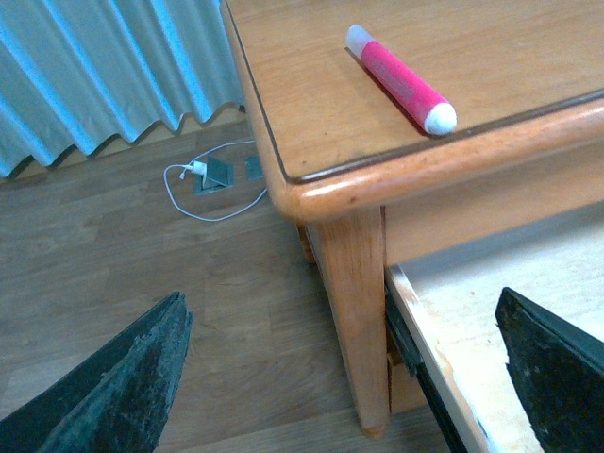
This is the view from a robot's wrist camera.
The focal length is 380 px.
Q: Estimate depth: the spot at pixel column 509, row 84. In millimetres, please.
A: 201 mm.
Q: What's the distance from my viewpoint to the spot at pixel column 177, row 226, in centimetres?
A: 96.5 cm.
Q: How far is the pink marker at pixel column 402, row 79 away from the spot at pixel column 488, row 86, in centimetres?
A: 4.9 cm.
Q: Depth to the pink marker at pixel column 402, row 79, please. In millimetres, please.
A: 197 mm.
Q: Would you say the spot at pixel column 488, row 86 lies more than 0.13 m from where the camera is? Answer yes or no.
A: Yes.
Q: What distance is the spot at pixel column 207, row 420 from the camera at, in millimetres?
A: 628 mm.
